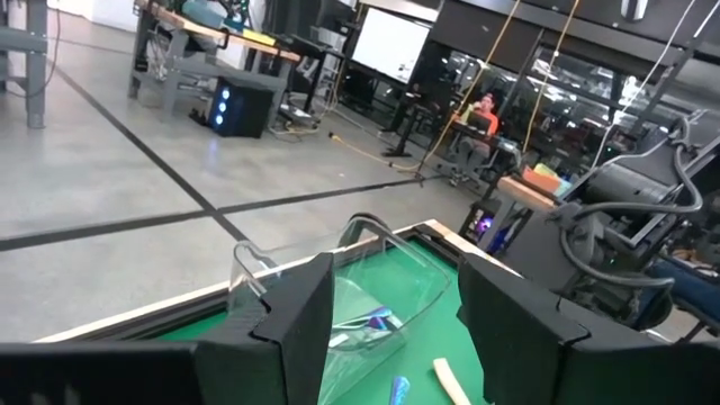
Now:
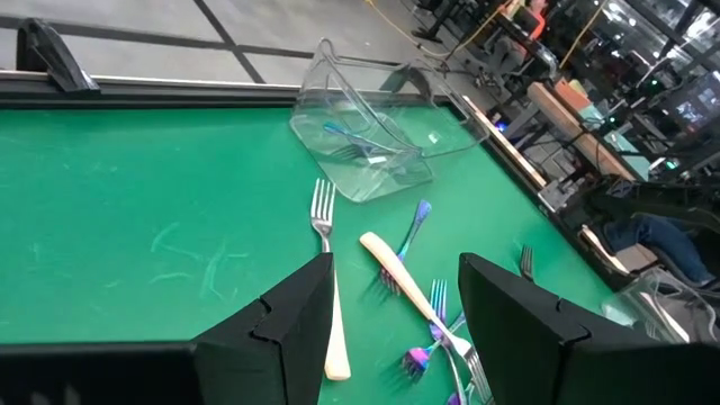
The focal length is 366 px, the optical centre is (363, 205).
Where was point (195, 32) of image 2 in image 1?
[175, 207]
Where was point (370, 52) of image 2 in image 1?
[345, 182]
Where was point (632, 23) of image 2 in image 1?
[573, 98]
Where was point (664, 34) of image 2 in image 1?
[603, 103]
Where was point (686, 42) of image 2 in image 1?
[626, 105]
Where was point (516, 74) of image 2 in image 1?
[487, 166]
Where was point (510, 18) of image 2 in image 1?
[464, 123]
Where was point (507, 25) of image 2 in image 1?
[464, 129]
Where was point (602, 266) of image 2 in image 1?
hidden
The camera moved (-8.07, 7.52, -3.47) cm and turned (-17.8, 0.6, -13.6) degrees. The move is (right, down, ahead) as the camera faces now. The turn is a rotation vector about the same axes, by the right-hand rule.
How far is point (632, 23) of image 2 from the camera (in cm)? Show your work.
Match in image 1: (573, 98)
Lens distortion: small
Without the rotation = (573, 98) rotated by (17.8, -0.6, 13.6) degrees = (631, 23)
Shift in x = 631 − 632 = -1 px, too small to triangulate
Estimated depth ≈ 384.8 cm
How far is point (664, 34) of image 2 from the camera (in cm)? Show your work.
Match in image 1: (603, 103)
Lens distortion: small
Without the rotation = (603, 103) rotated by (17.8, -0.6, 13.6) degrees = (660, 38)
Shift in x = 660 − 664 = -4 px, too small to triangulate
Estimated depth ≈ 376.0 cm
